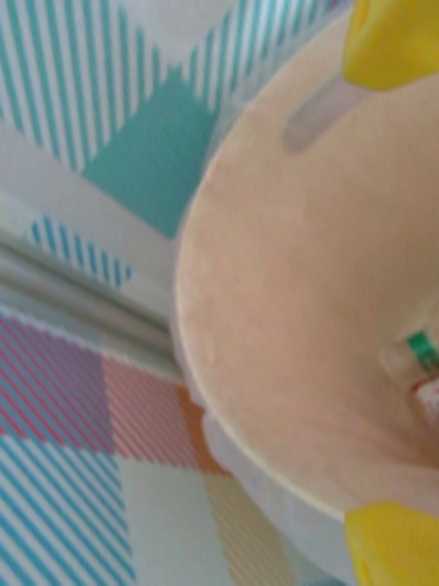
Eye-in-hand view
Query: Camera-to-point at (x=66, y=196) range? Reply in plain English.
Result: Measured from the camera, the point at (x=66, y=196) is 27 centimeters away.
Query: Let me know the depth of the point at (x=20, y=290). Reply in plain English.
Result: As far as I can tell, the point at (x=20, y=290) is 28 centimeters from the camera.
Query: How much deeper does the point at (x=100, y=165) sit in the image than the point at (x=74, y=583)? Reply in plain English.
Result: Relative to the point at (x=74, y=583), the point at (x=100, y=165) is further back by 8 centimeters.
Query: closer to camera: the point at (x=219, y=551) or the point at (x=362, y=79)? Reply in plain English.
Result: Of the point at (x=219, y=551) and the point at (x=362, y=79), the one in front from the camera's view is the point at (x=362, y=79).
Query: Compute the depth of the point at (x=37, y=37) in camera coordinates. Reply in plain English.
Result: Relative to the camera, the point at (x=37, y=37) sits at a depth of 21 centimeters.
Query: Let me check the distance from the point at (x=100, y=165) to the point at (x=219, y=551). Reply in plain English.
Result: The actual distance between the point at (x=100, y=165) and the point at (x=219, y=551) is close to 27 centimeters.
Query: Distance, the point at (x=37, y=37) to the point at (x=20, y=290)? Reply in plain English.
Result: The distance of the point at (x=37, y=37) from the point at (x=20, y=290) is about 15 centimeters.
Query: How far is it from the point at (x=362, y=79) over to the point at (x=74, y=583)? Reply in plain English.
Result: A string stretched from the point at (x=362, y=79) to the point at (x=74, y=583) would measure 23 centimeters.
